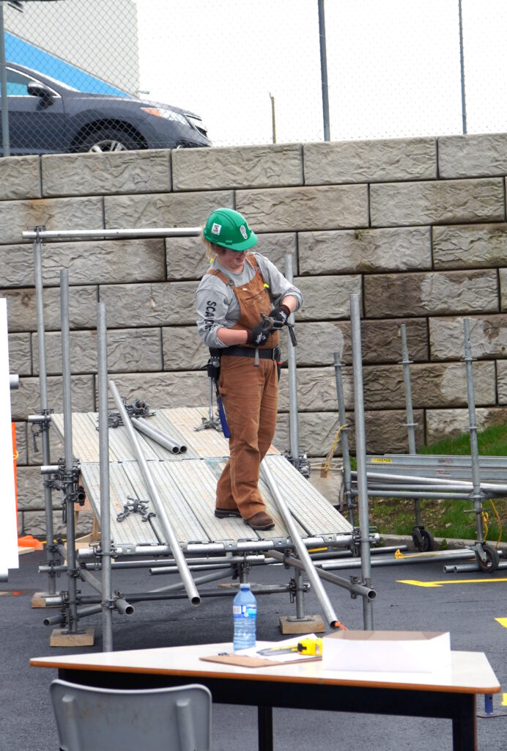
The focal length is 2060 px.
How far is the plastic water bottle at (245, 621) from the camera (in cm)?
737.1
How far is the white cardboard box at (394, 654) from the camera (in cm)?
621.9
